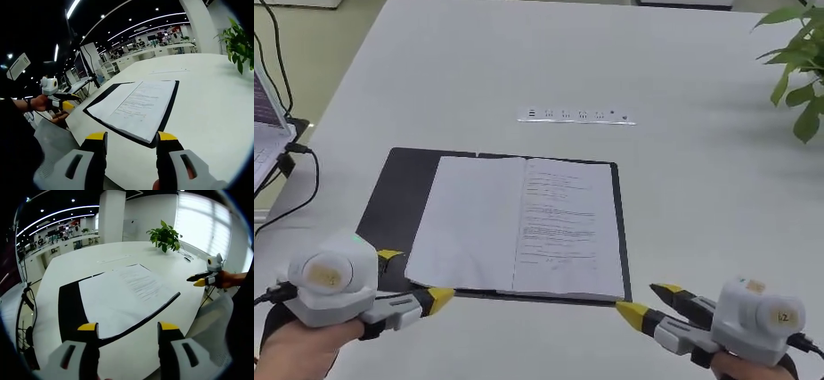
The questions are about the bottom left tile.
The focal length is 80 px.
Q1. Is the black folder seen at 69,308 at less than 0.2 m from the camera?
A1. No

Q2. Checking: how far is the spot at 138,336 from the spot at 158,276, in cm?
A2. 31.9 cm

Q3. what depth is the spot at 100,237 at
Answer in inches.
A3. 101.2 in

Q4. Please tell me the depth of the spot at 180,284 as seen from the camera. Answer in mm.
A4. 395 mm

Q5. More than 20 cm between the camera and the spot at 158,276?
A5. Yes

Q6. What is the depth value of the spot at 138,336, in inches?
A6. 7.8 in

